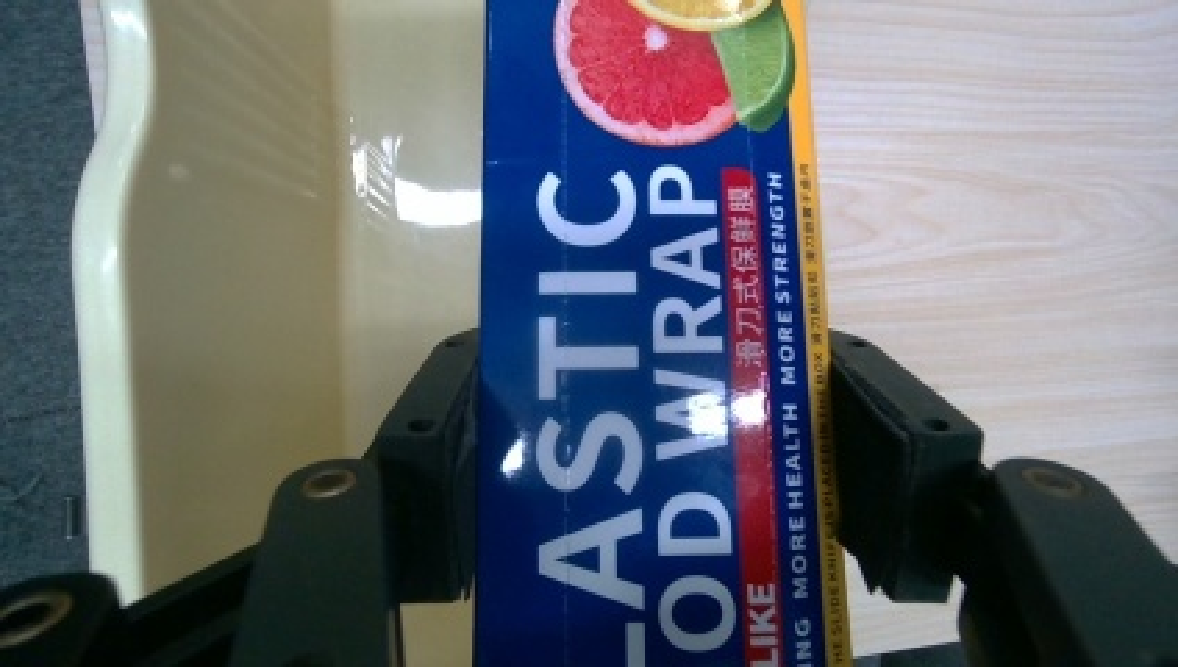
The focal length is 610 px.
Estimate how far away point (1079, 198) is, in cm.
33.9
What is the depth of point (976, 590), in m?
0.069
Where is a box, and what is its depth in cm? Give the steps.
Pixel: (659, 554)
Endpoints: (482, 333), (826, 333)
Span in pixels = 826 - 482 = 344 px
Physical span ~ 5.0 cm
Distance = focal length * physical span / span in pixels = 610 * 5.0 / 344 = 8.9 cm
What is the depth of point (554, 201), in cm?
8.9
